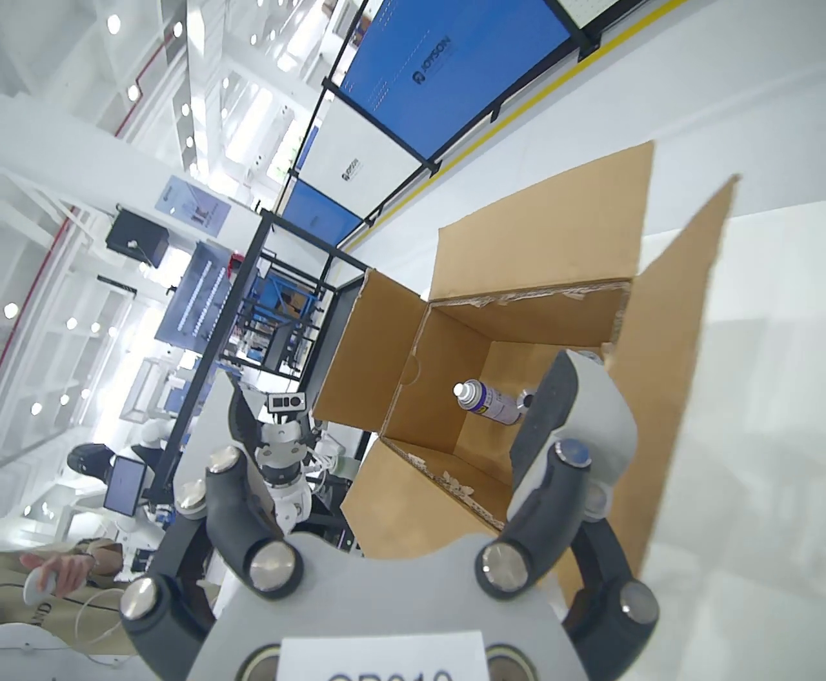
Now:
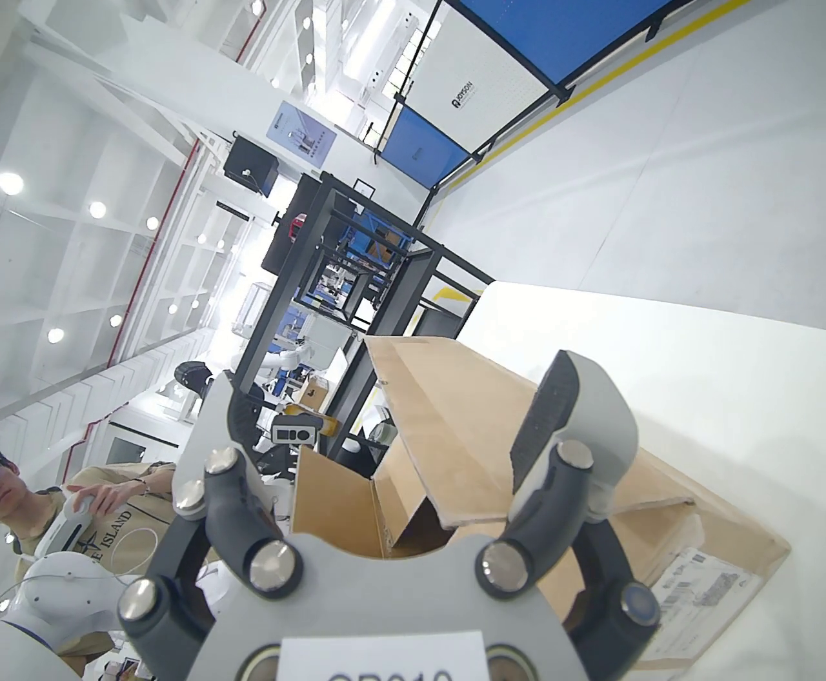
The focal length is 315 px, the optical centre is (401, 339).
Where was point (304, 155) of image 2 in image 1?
[198, 225]
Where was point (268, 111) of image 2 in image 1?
[156, 185]
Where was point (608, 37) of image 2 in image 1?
[462, 121]
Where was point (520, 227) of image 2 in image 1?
[421, 270]
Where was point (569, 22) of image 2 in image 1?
[432, 111]
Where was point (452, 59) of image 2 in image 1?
[339, 140]
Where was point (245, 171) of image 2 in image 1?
[131, 243]
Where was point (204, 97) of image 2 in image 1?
[79, 172]
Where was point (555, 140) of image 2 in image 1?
[436, 201]
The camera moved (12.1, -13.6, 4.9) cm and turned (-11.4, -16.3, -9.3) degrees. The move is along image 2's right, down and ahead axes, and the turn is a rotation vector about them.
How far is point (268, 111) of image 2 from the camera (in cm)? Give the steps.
Same point in image 1: (156, 185)
Lens distortion: too large to triangulate
Depth: about 326.6 cm
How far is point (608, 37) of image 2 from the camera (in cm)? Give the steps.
Same point in image 1: (462, 121)
Lens distortion: too large to triangulate
Depth: about 174.6 cm
